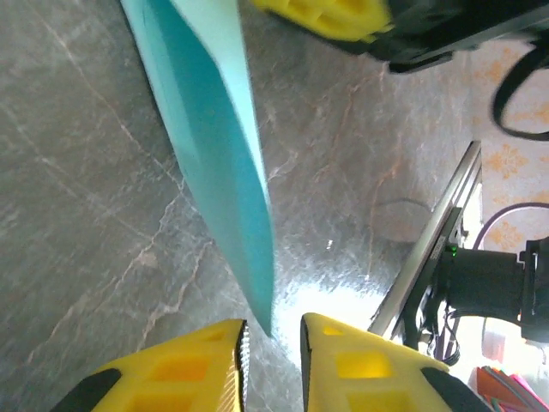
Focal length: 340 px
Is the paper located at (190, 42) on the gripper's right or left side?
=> Left.
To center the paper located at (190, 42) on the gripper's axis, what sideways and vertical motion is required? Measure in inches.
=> 0.9 in to the left and 2.9 in up.
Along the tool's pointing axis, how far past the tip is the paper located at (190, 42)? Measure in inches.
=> 1.0 in.
